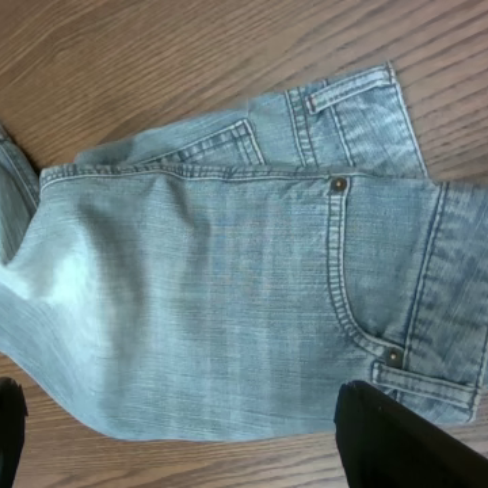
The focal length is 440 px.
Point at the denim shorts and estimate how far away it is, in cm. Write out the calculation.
Position in the image: (239, 265)
Endpoints: (202, 116), (232, 440)
Size in the image = sqrt((232 - 202)^2 + (440 - 116)^2) = 325 px
Actual size: about 22.9 cm
Depth = focal length * actual size / size in the image = 440 * 22.9 / 325 = 31.0 cm
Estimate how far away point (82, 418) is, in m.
0.35
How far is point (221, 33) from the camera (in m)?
0.32
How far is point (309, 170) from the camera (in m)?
0.28
